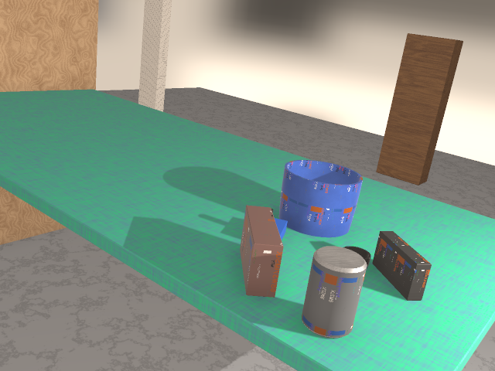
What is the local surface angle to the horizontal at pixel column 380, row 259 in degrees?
90
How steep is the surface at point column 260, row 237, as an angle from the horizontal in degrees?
0
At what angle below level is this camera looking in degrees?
19
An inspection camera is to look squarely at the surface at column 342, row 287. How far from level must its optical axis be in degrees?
0
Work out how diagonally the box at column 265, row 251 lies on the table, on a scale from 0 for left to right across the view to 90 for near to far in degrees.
86
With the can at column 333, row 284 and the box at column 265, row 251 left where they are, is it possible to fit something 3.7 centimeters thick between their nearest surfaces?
yes
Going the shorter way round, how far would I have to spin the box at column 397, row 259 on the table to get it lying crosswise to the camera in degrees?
77
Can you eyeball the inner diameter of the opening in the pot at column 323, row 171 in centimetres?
15.7
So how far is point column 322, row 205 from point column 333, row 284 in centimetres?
34.5
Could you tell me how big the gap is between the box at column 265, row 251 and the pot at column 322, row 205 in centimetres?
12.9
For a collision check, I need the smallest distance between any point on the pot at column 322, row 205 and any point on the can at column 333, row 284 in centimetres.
27.0
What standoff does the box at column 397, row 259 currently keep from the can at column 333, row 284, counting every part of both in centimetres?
14.0
